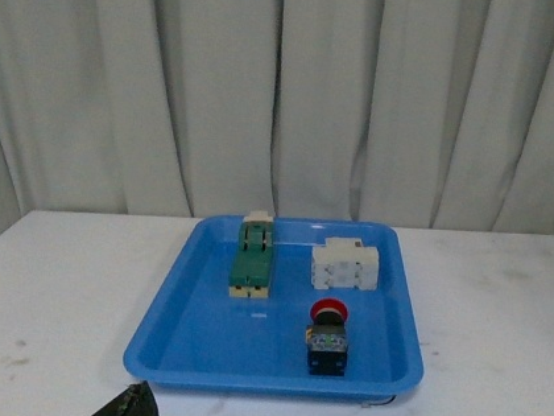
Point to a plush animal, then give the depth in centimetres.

No plush animal in view, so I can't say.

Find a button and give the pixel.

[327, 334]

